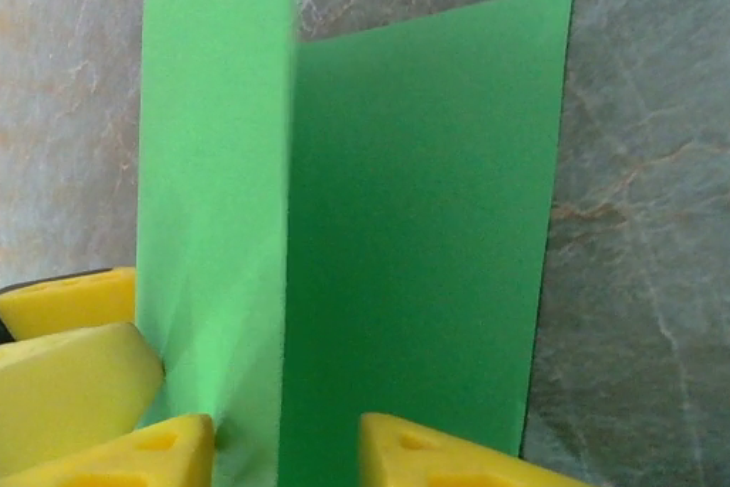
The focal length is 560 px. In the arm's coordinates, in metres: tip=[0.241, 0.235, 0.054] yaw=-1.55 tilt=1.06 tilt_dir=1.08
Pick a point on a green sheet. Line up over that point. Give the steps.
Green sheet: pixel (398, 222)
Where the gripper would land: (287, 439)
Gap right in the picture ≈ -0.010 m, ignoring height (the point only appears right of the landing spot because of the viewpoint)
Gap up in the picture ≈ 0.037 m
Picture right, in the arm's axes = (cos(yaw), sin(yaw)) = (cos(-1.55), sin(-1.55)) = (0.021, -1.000)
Picture up, in the arm's axes = (-sin(yaw), cos(yaw)) = (1.000, 0.021)
Move = gap right · picture right + gap up · picture up = -0.010 · (0.021, -1.000) + 0.037 · (1.000, 0.021) = (0.037, 0.011) m
New position = tip + move = (0.241, 0.235) + (0.037, 0.011) = (0.278, 0.246) m
Distance to move = √(0.037² + 0.011²) = 0.039 m
Already lined up (within 0.02 m)? 0.039 ≥ 0.02, so no
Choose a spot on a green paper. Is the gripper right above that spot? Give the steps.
Green paper: pixel (212, 352)
Where the gripper would land: (287, 439)
Gap right in the picture ≈ -0.013 m
Gap up in the picture ≈ 0.013 m
Picture right, in the arm's axes = (cos(yaw), sin(yaw)) = (cos(-1.55), sin(-1.55)) = (0.021, -1.000)
Picture up, in the arm's axes = (-sin(yaw), cos(yaw)) = (1.000, 0.021)
Move = gap right · picture right + gap up · picture up = -0.013 · (0.021, -1.000) + 0.013 · (1.000, 0.021) = (0.013, 0.013) m
New position = tip + move = (0.241, 0.235) + (0.013, 0.013) = (0.254, 0.248) m
Distance to move = √(0.013² + 0.013²) = 0.018 m
Lined up (within 0.02 m)? 0.018 < 0.02, so yes
